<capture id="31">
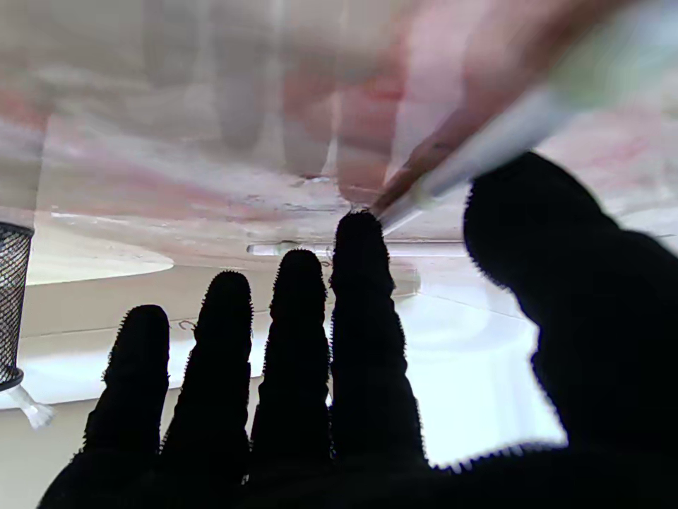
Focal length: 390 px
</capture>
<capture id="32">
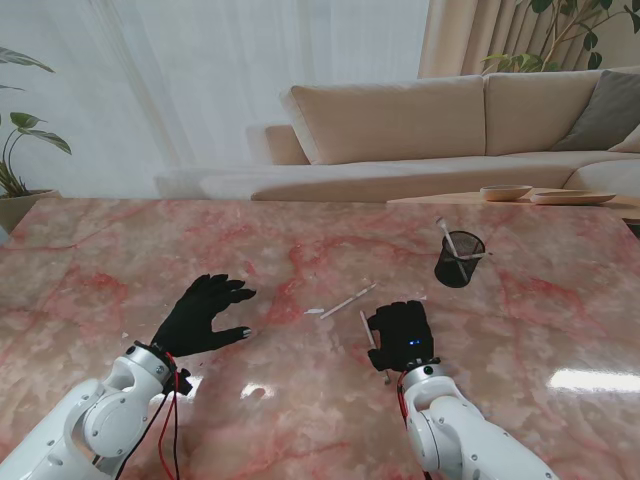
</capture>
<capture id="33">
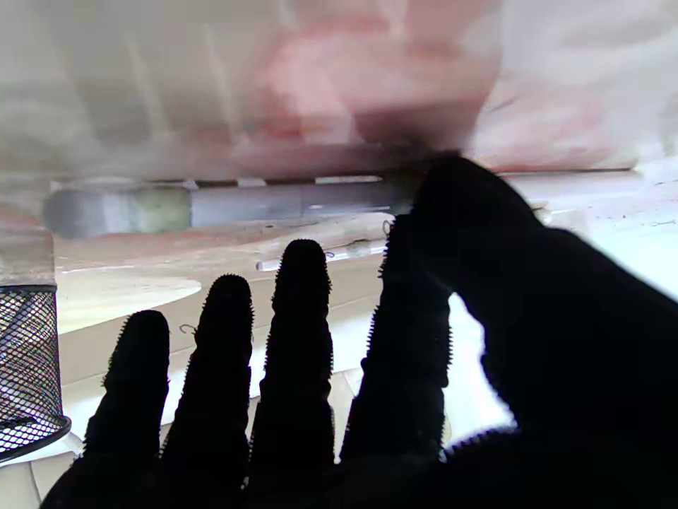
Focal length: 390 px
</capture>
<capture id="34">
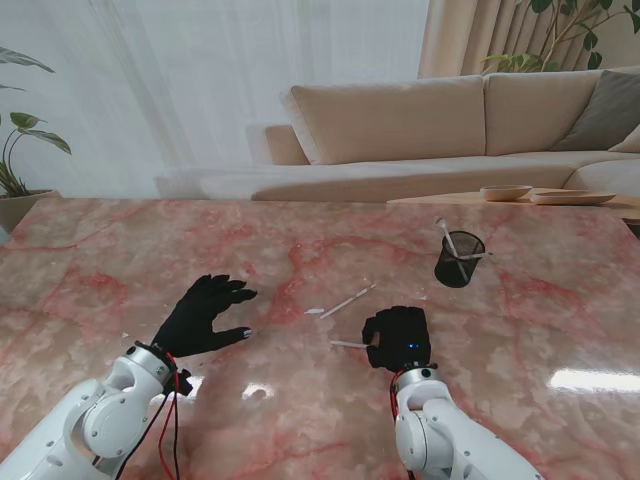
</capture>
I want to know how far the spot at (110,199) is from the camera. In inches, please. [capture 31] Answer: 6.0 inches
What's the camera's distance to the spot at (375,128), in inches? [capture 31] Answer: 3.2 inches
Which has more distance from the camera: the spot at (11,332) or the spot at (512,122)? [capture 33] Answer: the spot at (11,332)
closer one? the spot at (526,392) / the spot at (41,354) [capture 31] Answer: the spot at (41,354)
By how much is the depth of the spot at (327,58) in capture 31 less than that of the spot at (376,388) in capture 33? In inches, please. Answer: 2.2 inches
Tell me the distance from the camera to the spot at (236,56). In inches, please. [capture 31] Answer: 2.2 inches
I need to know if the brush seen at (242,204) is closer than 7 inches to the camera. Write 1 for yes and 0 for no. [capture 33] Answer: 1
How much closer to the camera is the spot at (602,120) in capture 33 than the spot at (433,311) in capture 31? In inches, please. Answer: 22.4 inches
